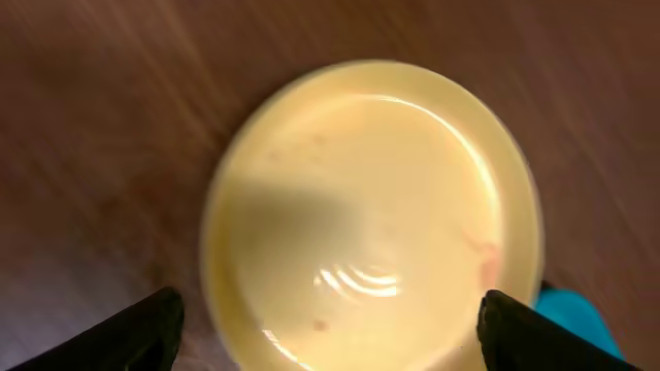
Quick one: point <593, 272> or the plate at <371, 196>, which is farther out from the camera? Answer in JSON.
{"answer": "point <593, 272>"}
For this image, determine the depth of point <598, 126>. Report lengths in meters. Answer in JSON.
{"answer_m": 0.275}
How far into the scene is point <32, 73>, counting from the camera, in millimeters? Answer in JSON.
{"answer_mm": 149}
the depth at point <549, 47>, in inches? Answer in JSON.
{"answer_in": 10.3}
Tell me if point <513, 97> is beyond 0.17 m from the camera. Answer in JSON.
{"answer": true}
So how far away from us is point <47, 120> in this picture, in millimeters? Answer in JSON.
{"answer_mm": 150}
